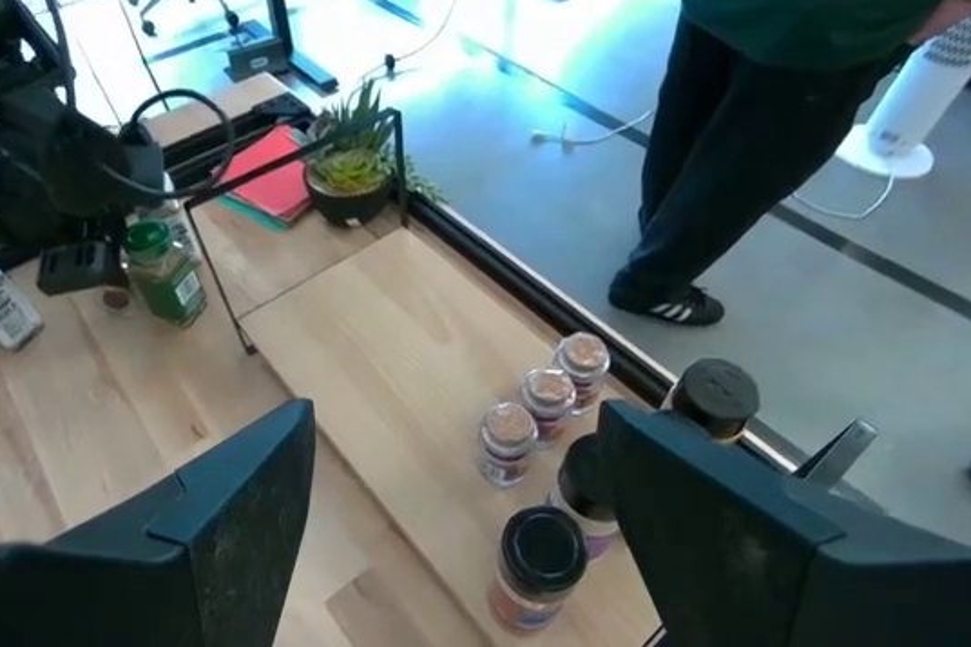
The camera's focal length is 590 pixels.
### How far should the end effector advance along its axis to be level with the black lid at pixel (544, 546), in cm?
about 14.5 centimetres

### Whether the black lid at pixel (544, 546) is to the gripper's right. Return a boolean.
true

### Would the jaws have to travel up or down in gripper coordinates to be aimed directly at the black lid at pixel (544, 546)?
down

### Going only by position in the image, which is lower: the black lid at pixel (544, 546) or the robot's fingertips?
the black lid at pixel (544, 546)

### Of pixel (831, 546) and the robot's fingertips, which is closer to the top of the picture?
the robot's fingertips

